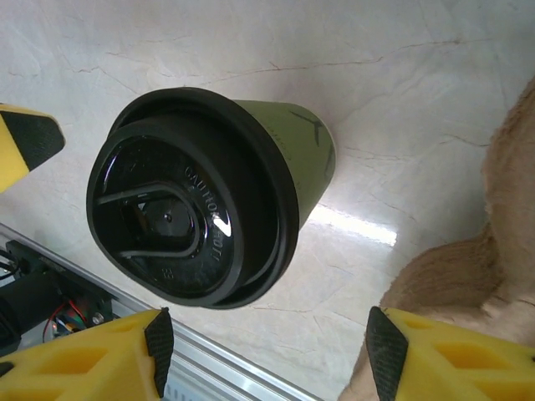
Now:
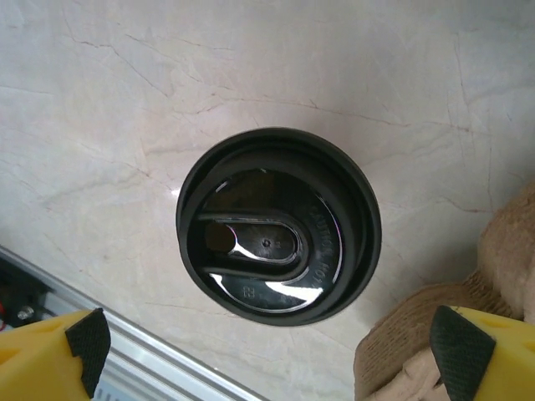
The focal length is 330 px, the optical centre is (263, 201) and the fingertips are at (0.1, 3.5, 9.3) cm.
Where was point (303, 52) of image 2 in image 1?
[250, 13]
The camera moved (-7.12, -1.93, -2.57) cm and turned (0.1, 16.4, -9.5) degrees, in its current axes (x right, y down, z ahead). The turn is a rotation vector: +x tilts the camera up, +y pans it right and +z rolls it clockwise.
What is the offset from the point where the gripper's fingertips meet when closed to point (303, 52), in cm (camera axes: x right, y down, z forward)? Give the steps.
Match in image 1: (250, 13)
Lens distortion: small
Corrected for the turn = (250, 13) rotated by (-0.1, -16.4, 9.5) degrees = (186, -1)
Disparity in x = 186 - 303 = -117 px
Pixels from centre = 186 - 263 = -77 px
Depth = (focal length * move right - pixels from centre * move ahead) / disparity = (330 * (-7.12) - (-77) * (-2.57)) / (-117) = (-2349.6 - 197.89) / (-117) = -2547.49 / (-117) = 21.8 cm
Right of the camera ≈ 2.6 cm
Down from the camera ≈ -10.0 cm
From the fingertips = (right, down, depth) - fingertips = (2.6, -10.0, 21.8) - (0.1, 3.5, 9.3) = (2.5, -13.5, 12.5) cm
Between the fingers? no
